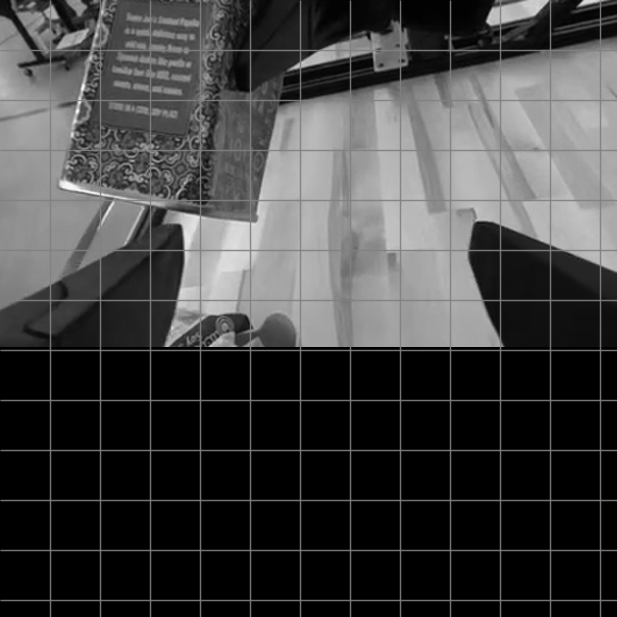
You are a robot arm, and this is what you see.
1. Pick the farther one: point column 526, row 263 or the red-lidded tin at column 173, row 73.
red-lidded tin at column 173, row 73
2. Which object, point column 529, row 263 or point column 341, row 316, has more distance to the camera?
point column 341, row 316
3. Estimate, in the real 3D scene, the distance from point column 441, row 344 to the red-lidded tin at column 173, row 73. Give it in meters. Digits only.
0.313
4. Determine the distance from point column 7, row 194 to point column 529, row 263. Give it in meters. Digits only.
2.922
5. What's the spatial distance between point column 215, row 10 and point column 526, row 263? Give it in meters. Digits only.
0.095
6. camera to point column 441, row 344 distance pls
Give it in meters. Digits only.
0.353
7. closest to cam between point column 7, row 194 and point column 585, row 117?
point column 585, row 117
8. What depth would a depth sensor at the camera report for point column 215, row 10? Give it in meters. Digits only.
0.120
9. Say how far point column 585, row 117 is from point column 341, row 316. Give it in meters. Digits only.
0.349
